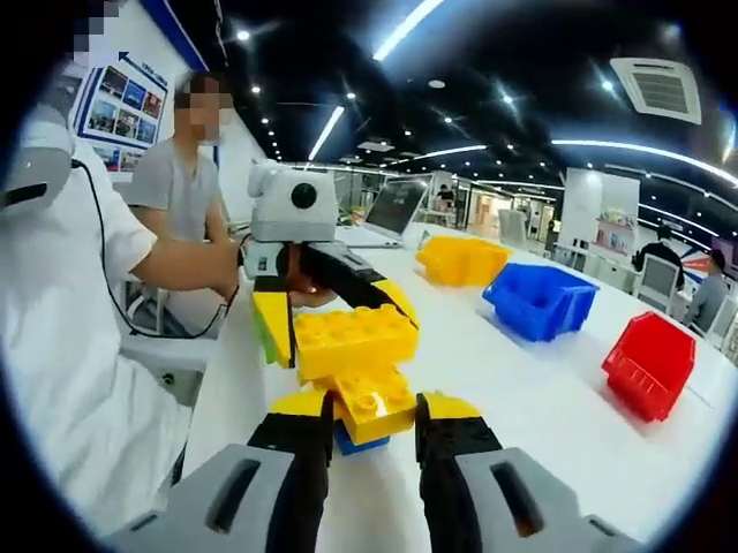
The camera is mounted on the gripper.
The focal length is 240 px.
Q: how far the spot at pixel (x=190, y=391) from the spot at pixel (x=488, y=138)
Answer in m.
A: ~5.082 m
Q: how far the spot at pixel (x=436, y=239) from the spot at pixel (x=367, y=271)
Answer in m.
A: ~0.353 m
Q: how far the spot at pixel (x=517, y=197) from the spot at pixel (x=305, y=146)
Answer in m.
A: ~5.245 m
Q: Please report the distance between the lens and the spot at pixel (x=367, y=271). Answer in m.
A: ~0.186 m
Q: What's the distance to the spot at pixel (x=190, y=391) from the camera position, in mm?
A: ~231 mm
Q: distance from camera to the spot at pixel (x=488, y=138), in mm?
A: ~3695 mm
